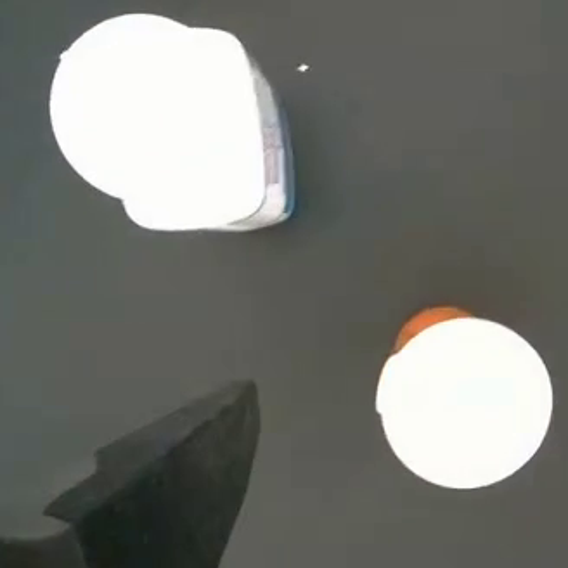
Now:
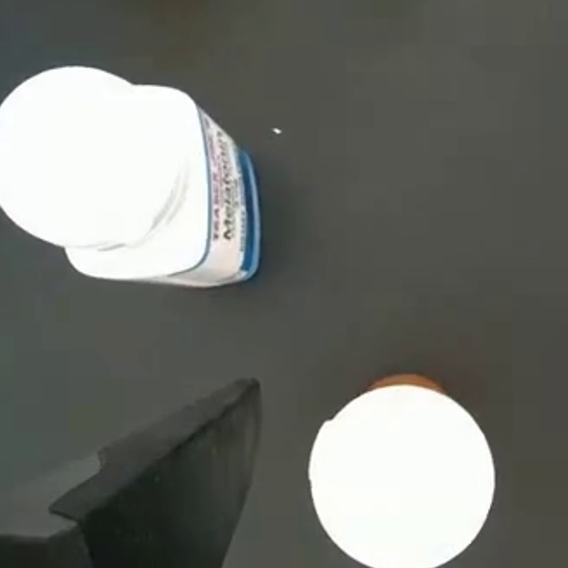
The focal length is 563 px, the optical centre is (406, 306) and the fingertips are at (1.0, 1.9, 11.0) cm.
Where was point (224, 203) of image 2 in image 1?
[271, 148]
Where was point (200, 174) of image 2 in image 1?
[252, 122]
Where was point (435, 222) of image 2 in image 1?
[463, 155]
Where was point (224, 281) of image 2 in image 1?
[265, 224]
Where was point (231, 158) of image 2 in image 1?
[269, 99]
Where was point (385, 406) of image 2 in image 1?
[444, 346]
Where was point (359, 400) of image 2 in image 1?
[415, 340]
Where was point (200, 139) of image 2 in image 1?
[250, 84]
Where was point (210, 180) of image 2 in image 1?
[262, 128]
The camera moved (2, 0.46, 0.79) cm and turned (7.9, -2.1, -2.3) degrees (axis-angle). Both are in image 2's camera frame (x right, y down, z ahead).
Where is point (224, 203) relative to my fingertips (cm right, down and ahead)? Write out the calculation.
In image 1: (271, 148)
Lens distortion: small
Corrected for the turn = (271, 148) rotated by (-7.9, 2.1, 2.3) degrees = (301, 225)
Shift in x = 301 − 224 = 77 px
Pixels from centre = 301 − 406 = -105 px
Depth = (focal length × move right − pixels from centre × move ahead) ÷ shift = (563 × 2 − (-105) × 0.79) ÷ 77 = (1126 − (-82.95)) ÷ 77 = 1208.95 ÷ 77 = 15.7 cm
Right of the camera = (x − centre x) × depth ÷ focal length = (224 − 406) × 15.7 ÷ 563 = -5.1 cm
Down from the camera = (y − centre y) × depth ÷ focal length = (203 − 306) × 15.7 ÷ 563 = -2.9 cm
From the fingertips = (right, down, depth) − fingertips = (-5.1, -2.9, 15.7) − (1.0, 1.9, 11.0) = (-6.1, -4.8, 4.7) cm
Would closing now pinch that exact spot? no
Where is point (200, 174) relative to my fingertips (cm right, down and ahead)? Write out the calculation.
In image 1: (252, 122)
Lens distortion: small
Corrected for the turn = (252, 122) rotated by (-7.9, 2.1, 2.3) degrees = (285, 201)
Shift in x = 285 − 200 = 85 px
Pixels from centre = 285 − 406 = -121 px
Depth = (focal length × move right − pixels from centre × move ahead) ÷ shift = (563 × 2 − (-121) × 0.79) ÷ 85 = (1126 − (-95.59)) ÷ 85 = 1221.59 ÷ 85 = 14.4 cm
Right of the camera = (x − centre x) × depth ÷ focal length = (200 − 406) × 14.4 ÷ 563 = -5.3 cm
Down from the camera = (y − centre y) × depth ÷ focal length = (174 − 306) × 14.4 ÷ 563 = -3.4 cm
From the fingertips = (right, down, depth) − fingertips = (-5.3, -3.4, 14.4) − (1.0, 1.9, 11.0) = (-6.3, -5.3, 3.4) cm
Would closing now pinch that exact spot? no
